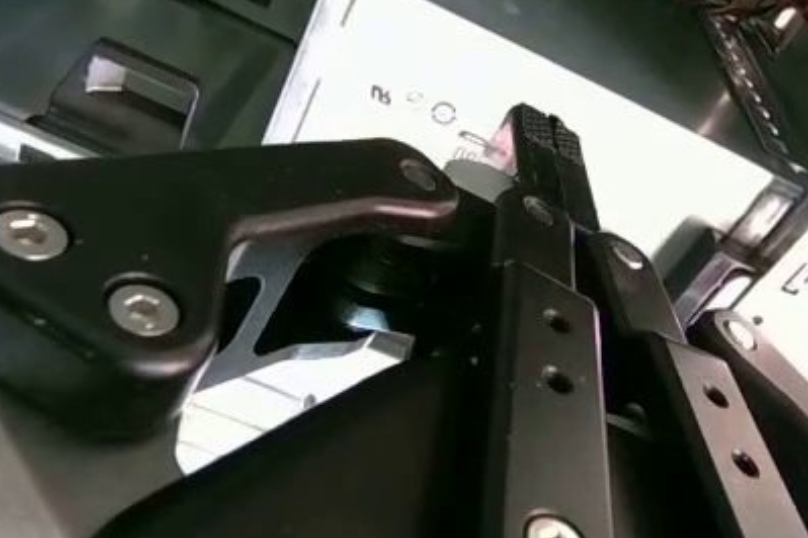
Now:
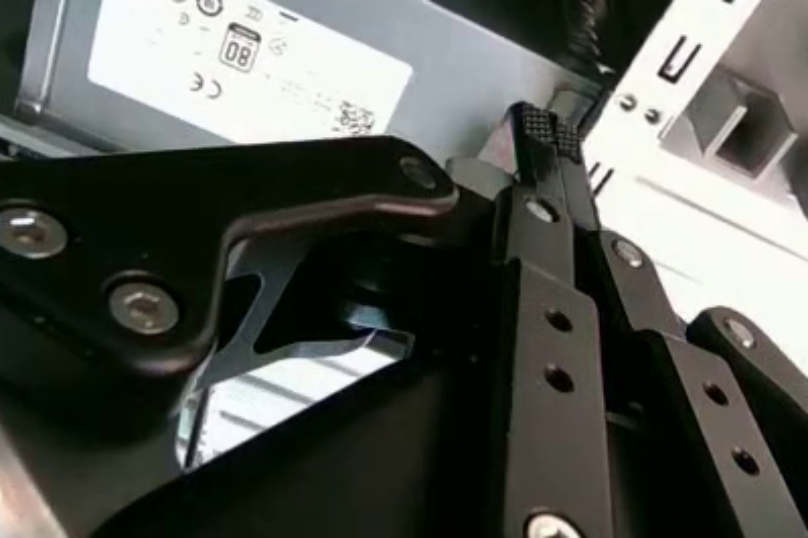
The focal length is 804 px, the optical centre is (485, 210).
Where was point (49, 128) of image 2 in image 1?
hidden
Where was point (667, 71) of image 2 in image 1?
out of view
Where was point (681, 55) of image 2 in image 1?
out of view
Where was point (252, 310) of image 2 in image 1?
on the gripper
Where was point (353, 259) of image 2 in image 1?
on the gripper
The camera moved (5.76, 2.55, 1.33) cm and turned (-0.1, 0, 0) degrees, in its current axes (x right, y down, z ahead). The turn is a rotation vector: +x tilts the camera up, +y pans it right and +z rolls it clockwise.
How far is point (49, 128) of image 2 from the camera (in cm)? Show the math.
In image 1: hidden, so can't triangulate
Depth by eye ≈ 21.9 cm
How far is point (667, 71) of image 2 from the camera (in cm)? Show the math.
In image 1: out of view, so can't triangulate
Depth by eye ≈ 18.5 cm
